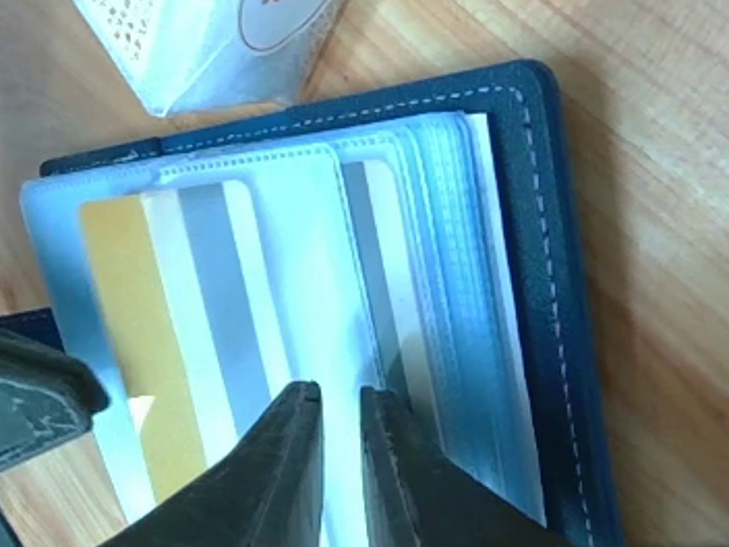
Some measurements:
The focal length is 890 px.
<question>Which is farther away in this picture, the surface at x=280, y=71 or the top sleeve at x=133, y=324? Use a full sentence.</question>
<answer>Between the surface at x=280, y=71 and the top sleeve at x=133, y=324, the object deeper in the scene is the top sleeve at x=133, y=324.</answer>
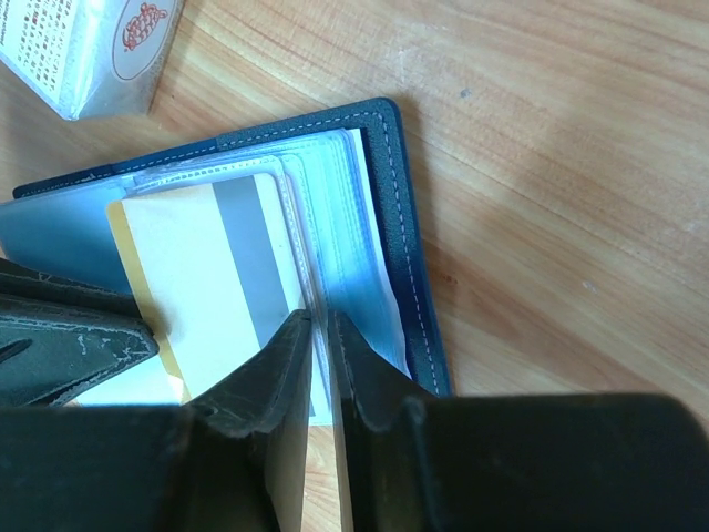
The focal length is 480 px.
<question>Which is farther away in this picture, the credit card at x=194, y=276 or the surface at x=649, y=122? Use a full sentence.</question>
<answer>Between the credit card at x=194, y=276 and the surface at x=649, y=122, the object deeper in the scene is the credit card at x=194, y=276.</answer>
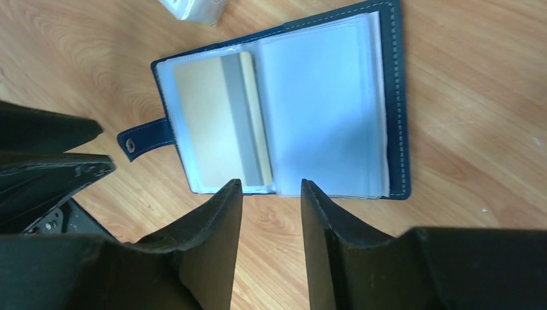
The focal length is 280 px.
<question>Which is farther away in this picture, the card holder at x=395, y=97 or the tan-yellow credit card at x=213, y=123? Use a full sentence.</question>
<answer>Between the card holder at x=395, y=97 and the tan-yellow credit card at x=213, y=123, the object deeper in the scene is the tan-yellow credit card.</answer>
